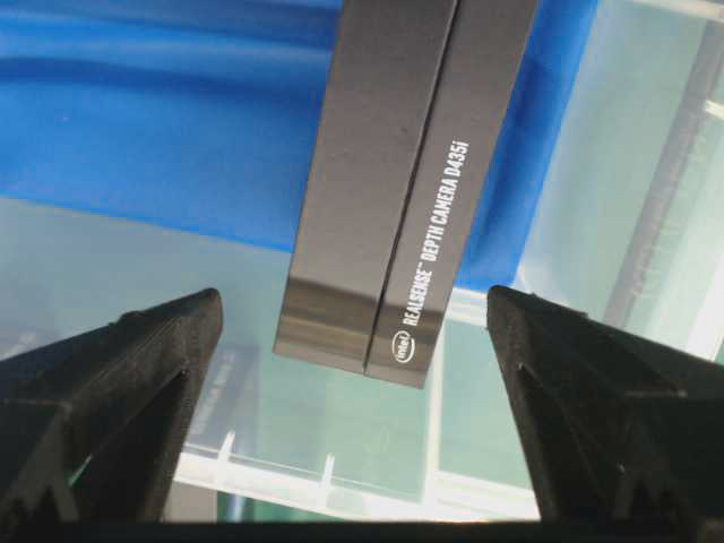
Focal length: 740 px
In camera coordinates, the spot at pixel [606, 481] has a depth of 4.6 in.
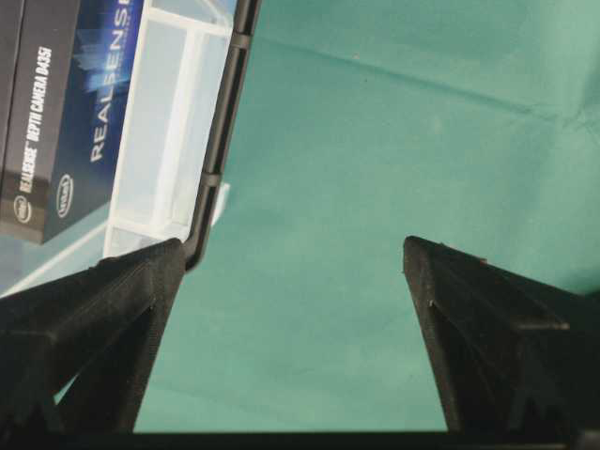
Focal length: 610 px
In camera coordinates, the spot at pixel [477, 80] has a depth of 13.4 in.
